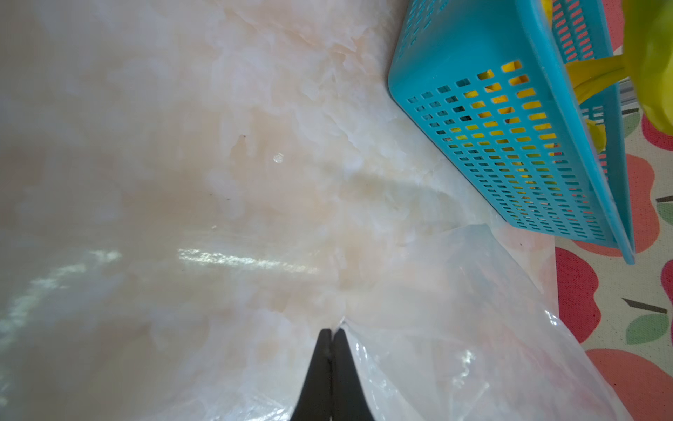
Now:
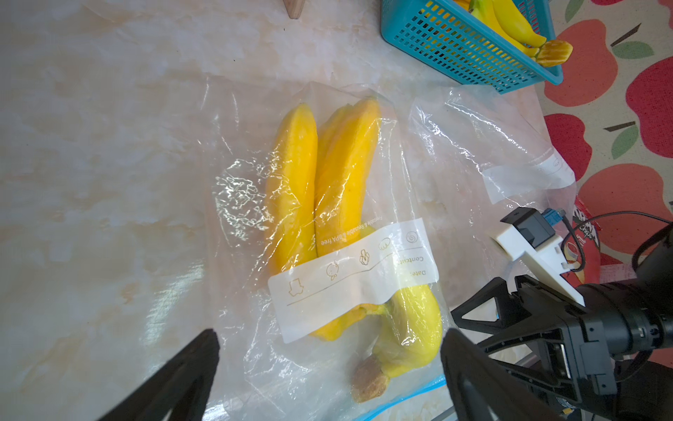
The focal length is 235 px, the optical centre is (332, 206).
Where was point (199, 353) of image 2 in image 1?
on the gripper
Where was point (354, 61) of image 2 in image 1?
[313, 120]
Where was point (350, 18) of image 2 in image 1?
[335, 28]
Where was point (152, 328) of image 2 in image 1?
out of view
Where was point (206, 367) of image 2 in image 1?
on the gripper
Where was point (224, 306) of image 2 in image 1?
out of view
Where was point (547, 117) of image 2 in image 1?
[553, 248]
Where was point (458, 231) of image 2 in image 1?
out of view
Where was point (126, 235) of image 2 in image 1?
out of view
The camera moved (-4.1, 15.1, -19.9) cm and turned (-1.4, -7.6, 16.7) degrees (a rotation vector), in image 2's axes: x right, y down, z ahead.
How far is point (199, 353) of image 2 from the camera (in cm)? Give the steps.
Match in image 1: it moves with the camera, so can't triangulate
Estimated depth: about 8.2 cm
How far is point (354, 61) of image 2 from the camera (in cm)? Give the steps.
Match in image 1: (313, 120)
Lens distortion: small, but non-square pixels can throw off triangulation
Estimated depth: about 35.5 cm
